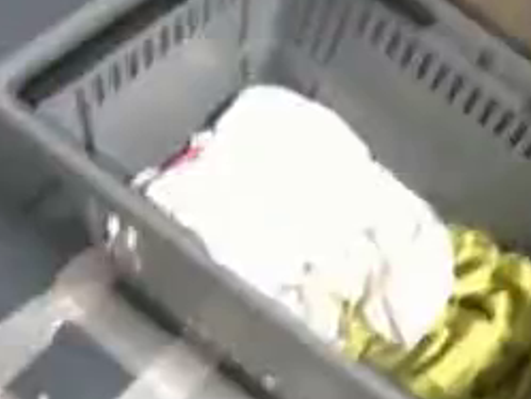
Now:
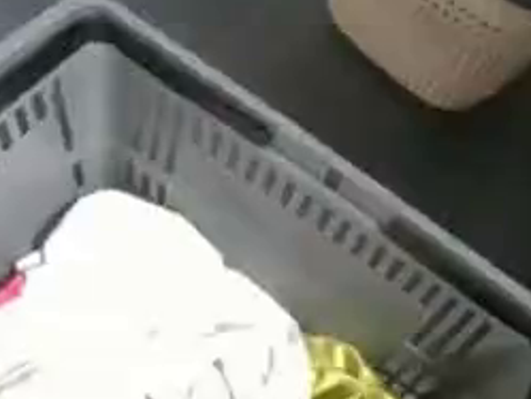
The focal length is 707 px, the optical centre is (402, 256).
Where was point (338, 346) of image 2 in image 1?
[468, 232]
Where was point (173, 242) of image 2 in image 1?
[323, 136]
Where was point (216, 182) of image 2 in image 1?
[371, 72]
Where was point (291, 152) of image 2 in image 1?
[449, 35]
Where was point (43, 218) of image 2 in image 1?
[214, 103]
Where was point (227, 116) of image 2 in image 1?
[395, 3]
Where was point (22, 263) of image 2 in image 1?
[199, 136]
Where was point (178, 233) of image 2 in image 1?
[328, 127]
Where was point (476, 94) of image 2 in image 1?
out of view
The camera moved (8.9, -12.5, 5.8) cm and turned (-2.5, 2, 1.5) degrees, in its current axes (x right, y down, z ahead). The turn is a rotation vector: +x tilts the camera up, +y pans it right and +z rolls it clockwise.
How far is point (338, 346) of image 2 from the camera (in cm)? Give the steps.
In image 1: (468, 232)
Lens distortion: small
With the camera's turn undone = (468, 232) rotated by (2.5, -2, -1.5) degrees = (442, 200)
Shift in y = 200 - 346 = -146 px
Pixels from centre = 200 - 256 = -56 px
Depth = (focal length · move down - pixels from centre · move ahead) / shift = (707 · (-12.5) - (-56) · 5.8) / (-146) = (-8837.5 - (-324.8)) / (-146) = -8512.7 / (-146) = 58.3 cm
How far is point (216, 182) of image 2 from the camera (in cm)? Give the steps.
In image 1: (371, 72)
Lens distortion: small
With the camera's turn undone = (371, 72) rotated by (2.5, -2, -1.5) degrees = (340, 39)
Shift in y = 39 - 182 = -143 px
Pixels from centre = 39 - 256 = -217 px
Depth = (focal length · move down - pixels from centre · move ahead) / shift = (707 · (-12.5) - (-217) · 5.8) / (-143) = (-8837.5 - (-1258.6)) / (-143) = -7578.9 / (-143) = 53.0 cm
